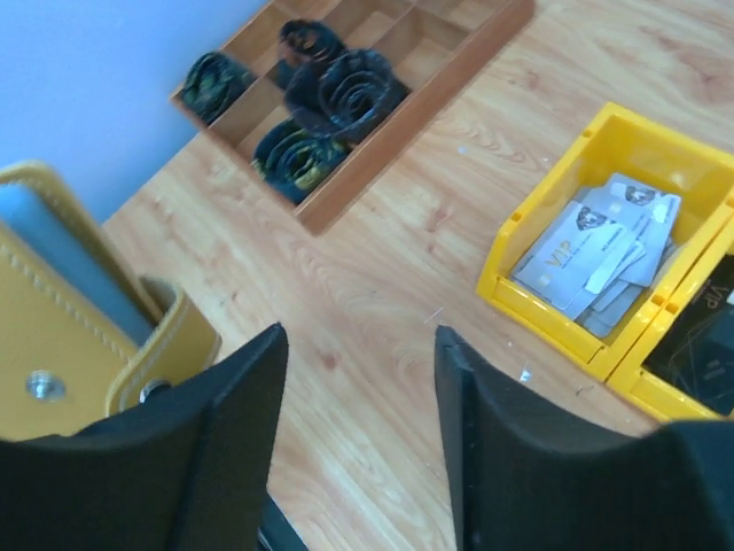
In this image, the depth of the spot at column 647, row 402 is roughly 336 millimeters.
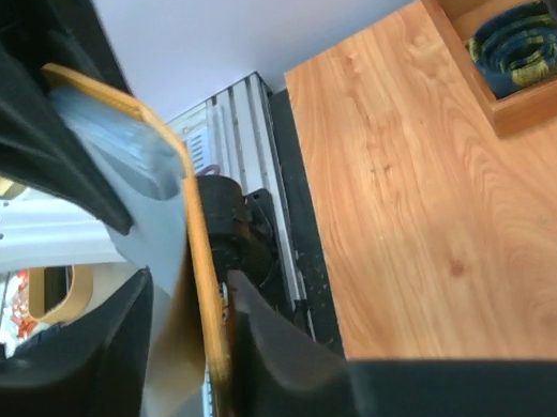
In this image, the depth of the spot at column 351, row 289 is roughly 462 millimeters.
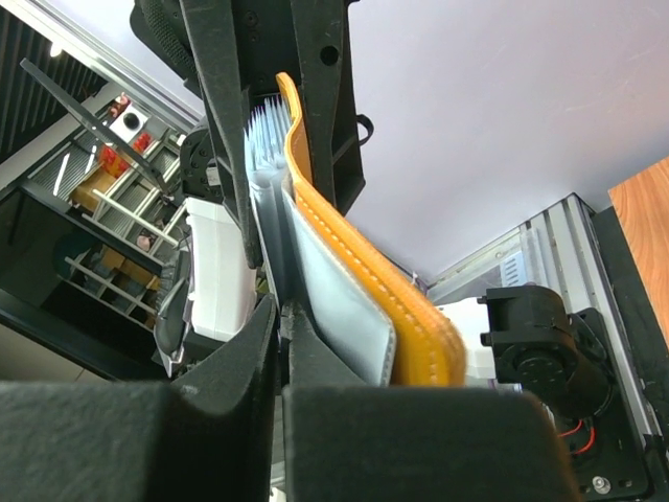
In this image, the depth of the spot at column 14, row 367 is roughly 3645 millimeters.
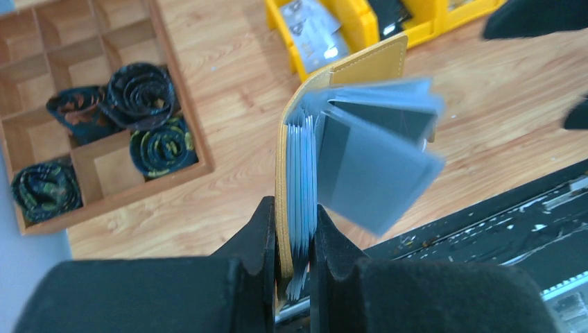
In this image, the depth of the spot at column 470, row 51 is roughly 499 millimeters.
